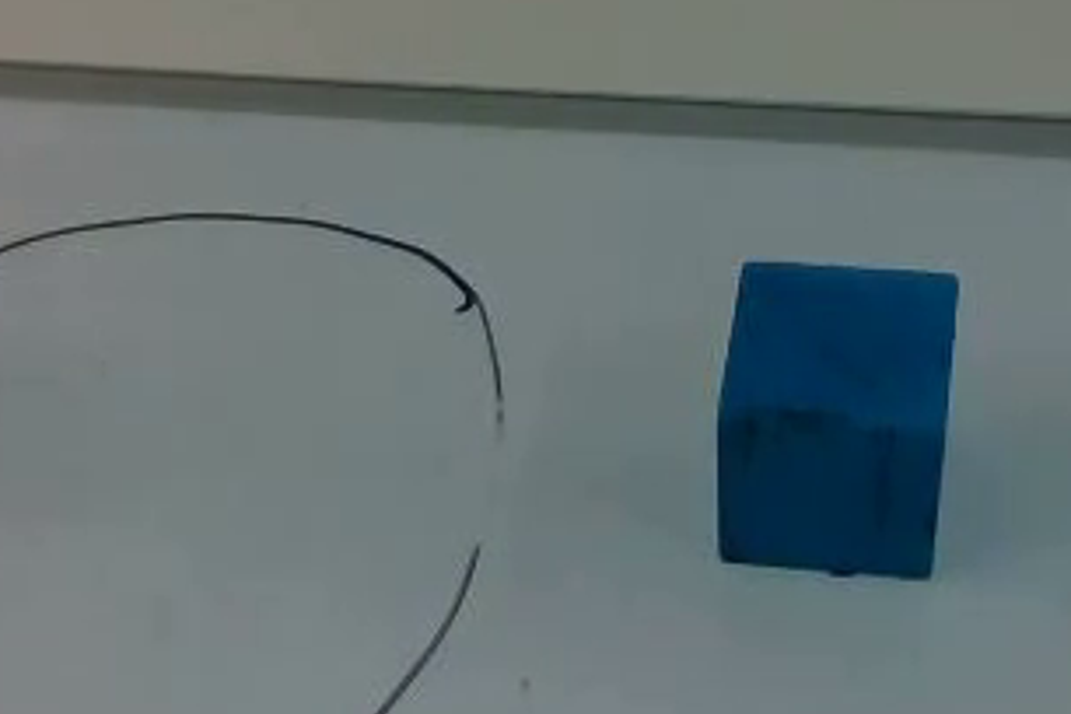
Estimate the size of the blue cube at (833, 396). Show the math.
Physical span ≈ 6.7 cm
Edge pixels: (819, 567), (845, 268)
Span in pixels = sqrt((845 - 819)^2 + (567 - 268)^2) = 300 px
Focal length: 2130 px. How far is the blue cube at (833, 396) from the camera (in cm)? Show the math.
Distance from the camera = focal length * physical span / span in pixels = 2130 * 6.7 / 300 = 47.6 cm
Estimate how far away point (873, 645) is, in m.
0.466
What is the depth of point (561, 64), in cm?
61.9
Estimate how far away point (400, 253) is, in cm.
56.1
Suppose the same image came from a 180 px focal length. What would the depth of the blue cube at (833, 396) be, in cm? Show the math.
Distance from the camera = focal length * physical span / span in pixels = 180 * 6.7 / 300 = 4.0 cm
